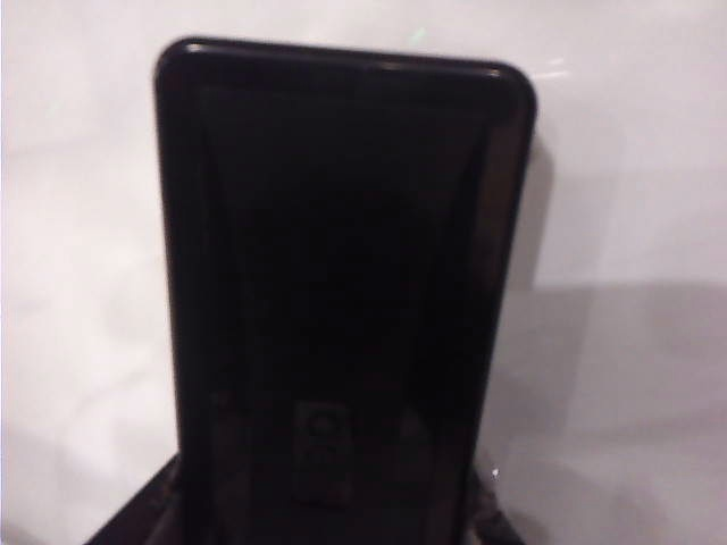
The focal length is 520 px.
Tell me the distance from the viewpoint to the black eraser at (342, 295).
About 8.5 centimeters.
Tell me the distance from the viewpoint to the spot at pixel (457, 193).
About 7.9 centimeters.
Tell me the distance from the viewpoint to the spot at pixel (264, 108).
About 7.5 centimeters.
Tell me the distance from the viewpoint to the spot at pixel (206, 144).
About 7.7 centimeters.
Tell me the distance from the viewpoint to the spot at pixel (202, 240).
About 8.3 centimeters.
